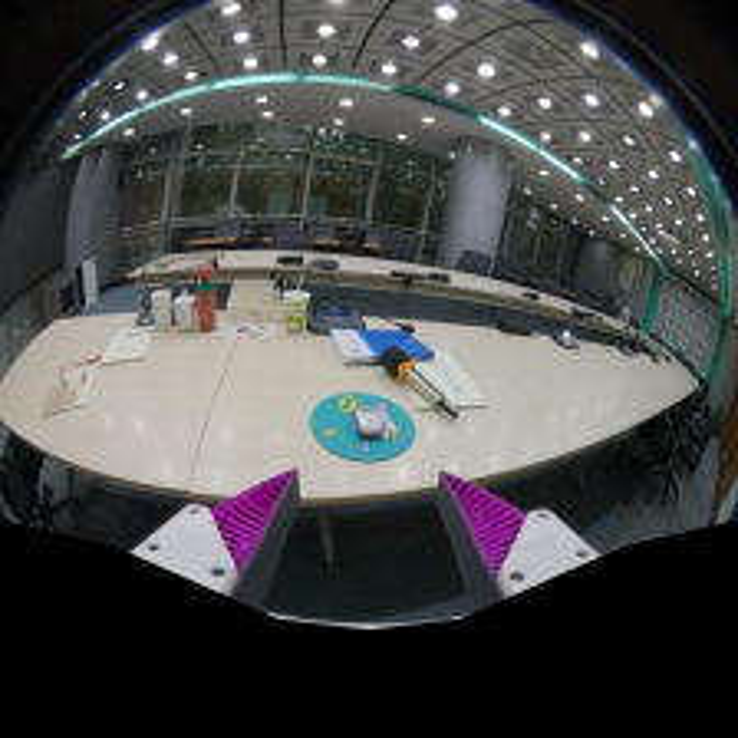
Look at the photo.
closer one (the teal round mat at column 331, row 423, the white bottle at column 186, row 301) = The teal round mat.
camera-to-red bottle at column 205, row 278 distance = 787 mm.
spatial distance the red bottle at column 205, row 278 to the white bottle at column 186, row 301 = 107 mm.
